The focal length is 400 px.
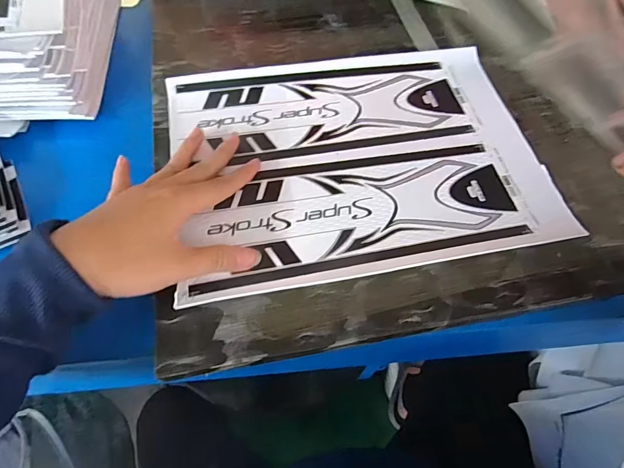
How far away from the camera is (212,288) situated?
28.7 cm

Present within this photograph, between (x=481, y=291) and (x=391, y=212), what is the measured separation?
91mm

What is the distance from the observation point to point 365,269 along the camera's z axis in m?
0.301

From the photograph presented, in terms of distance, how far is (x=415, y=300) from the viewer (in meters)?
0.290

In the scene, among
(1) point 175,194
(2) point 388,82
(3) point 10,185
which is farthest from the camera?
(2) point 388,82

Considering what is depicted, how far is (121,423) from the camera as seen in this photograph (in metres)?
0.775

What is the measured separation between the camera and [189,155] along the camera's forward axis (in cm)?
33.3

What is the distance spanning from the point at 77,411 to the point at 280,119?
0.682 m

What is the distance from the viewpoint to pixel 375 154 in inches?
14.16

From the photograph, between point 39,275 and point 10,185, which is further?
point 10,185

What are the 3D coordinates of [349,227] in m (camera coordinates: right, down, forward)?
(0.030, -0.005, 0.318)

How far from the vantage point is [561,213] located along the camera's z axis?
332 mm

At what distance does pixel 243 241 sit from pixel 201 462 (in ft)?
1.409

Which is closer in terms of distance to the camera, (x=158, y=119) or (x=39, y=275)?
(x=39, y=275)

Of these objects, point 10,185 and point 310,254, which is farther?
point 10,185

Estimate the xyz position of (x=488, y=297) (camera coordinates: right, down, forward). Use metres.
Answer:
(0.130, 0.047, 0.295)

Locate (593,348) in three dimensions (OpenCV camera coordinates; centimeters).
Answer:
(34.1, 13.9, 48.3)

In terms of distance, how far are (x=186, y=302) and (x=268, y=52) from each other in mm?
283

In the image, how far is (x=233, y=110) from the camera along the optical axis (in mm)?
375

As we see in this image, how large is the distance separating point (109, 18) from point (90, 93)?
4.97 inches

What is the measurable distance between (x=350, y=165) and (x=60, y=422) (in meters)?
0.653

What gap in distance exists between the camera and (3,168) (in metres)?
0.353

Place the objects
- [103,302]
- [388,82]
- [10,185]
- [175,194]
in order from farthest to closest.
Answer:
[388,82] > [10,185] > [175,194] > [103,302]
